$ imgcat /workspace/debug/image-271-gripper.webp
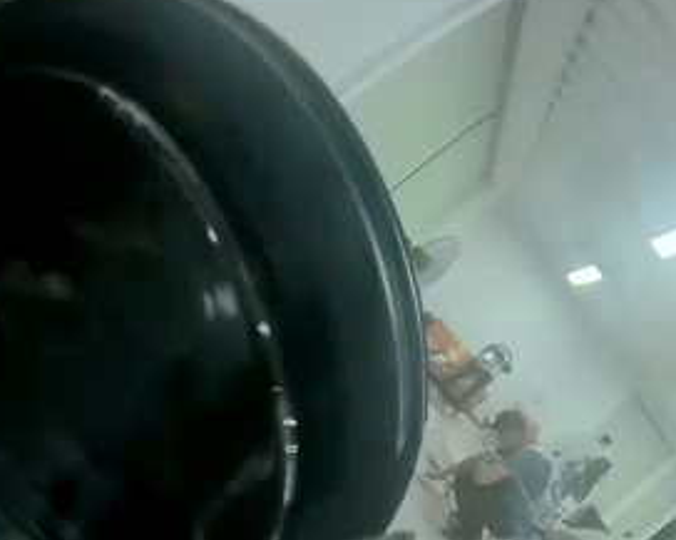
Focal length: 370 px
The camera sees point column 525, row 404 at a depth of 5.26 metres.
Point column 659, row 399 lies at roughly 4.37 metres from the camera.
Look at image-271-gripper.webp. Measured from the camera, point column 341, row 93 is 1.88 metres away.
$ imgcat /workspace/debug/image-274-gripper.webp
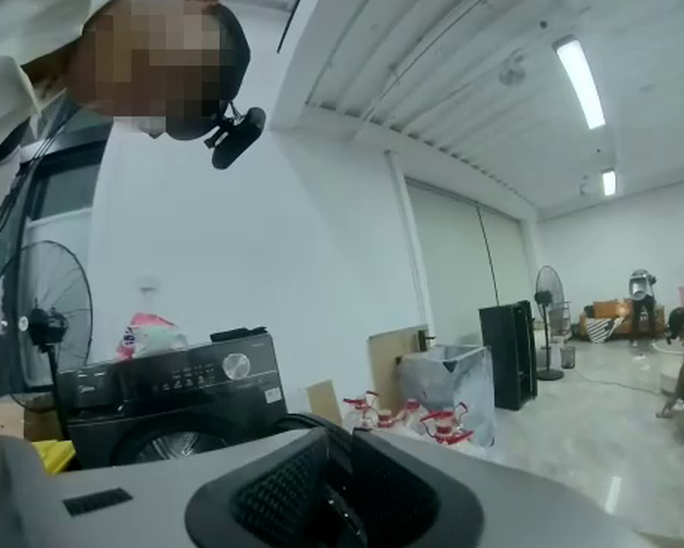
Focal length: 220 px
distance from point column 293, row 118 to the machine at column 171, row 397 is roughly 1.94 metres
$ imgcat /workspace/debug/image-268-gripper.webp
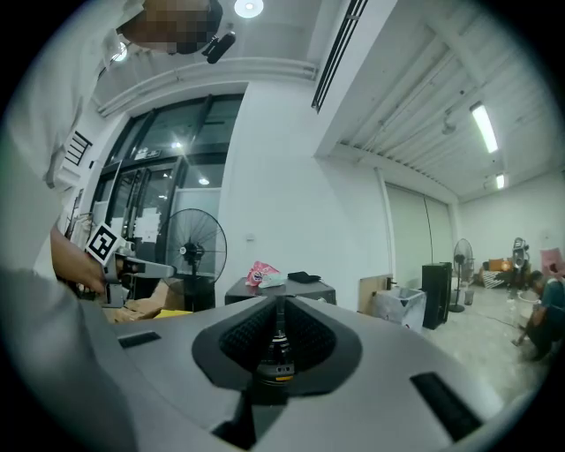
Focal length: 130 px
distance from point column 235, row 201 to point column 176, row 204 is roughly 1.16 metres
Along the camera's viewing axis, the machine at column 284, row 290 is 0.73 metres out.
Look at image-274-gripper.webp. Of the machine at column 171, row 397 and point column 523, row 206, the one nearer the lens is the machine at column 171, row 397.
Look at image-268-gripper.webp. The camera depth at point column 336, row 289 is 1.51 metres.
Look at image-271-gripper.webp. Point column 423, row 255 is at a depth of 3.66 metres.
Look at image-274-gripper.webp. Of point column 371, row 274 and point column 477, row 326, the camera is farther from point column 477, row 326.
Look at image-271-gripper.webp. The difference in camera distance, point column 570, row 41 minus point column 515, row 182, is -3.07 metres.
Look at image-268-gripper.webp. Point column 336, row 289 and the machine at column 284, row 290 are 1.08 metres apart.
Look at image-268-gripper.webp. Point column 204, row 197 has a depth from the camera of 1.85 metres.
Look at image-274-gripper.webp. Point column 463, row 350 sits 1.58 metres from the camera.
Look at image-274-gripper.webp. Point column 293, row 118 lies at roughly 1.65 metres from the camera.
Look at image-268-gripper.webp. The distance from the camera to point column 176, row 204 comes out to 1.78 metres.
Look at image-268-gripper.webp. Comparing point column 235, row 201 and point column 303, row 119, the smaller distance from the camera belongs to point column 235, row 201.
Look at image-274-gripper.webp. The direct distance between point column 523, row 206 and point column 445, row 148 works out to 2.93 metres.
